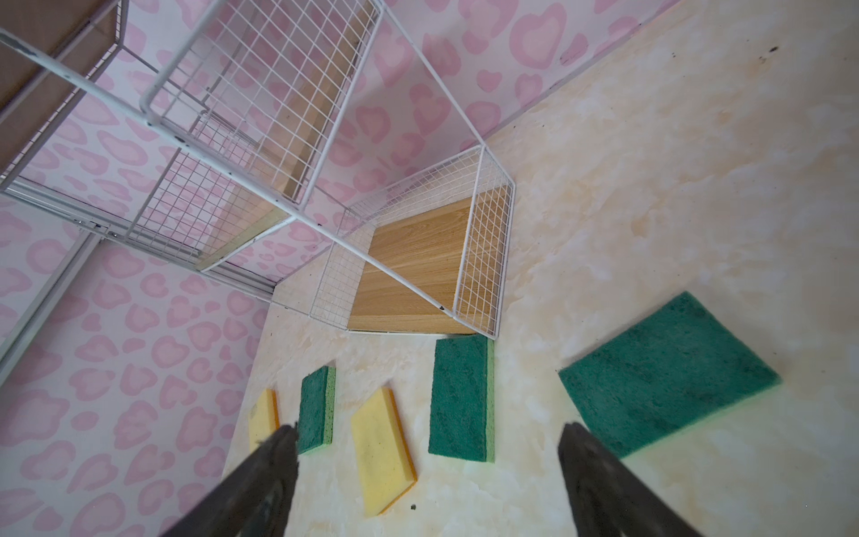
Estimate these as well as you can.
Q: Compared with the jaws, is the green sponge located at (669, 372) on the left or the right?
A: right
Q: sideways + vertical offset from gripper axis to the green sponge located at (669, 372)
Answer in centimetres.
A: 17.4 right / 6.9 down
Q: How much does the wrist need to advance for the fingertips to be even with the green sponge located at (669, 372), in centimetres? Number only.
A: 9.6
